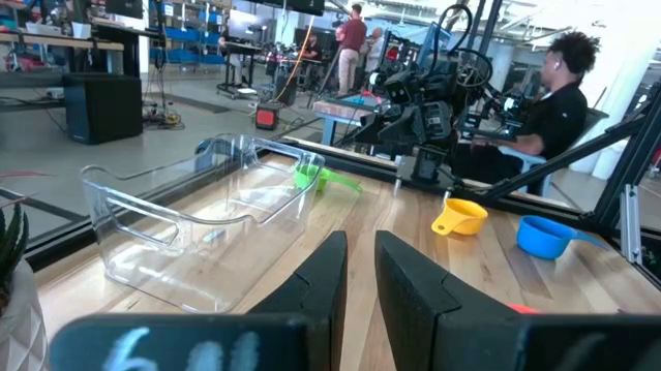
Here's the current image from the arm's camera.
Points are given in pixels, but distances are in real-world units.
Measured point to point, the point at x=378, y=303 and the point at x=527, y=50 are 438.1 centimeters apart.
The Euclidean distance from the point at x=434, y=120 to the point at x=385, y=235 measures 46.2 centimeters.
Between the point at x=378, y=303 and the point at x=53, y=165, the more distant from the lens is the point at x=53, y=165.
Relative to the camera, the point at x=629, y=221 sits at a depth of 62.2 centimeters.
In this photo, of the point at x=527, y=50 and the point at x=434, y=120, the one closer to the camera is the point at x=434, y=120.
As for the point at x=63, y=245 and the point at x=385, y=235, the farther away is the point at x=63, y=245.
Measured in 3D, the distance from the point at x=53, y=165 to the point at x=629, y=221 is 310.0 centimeters.
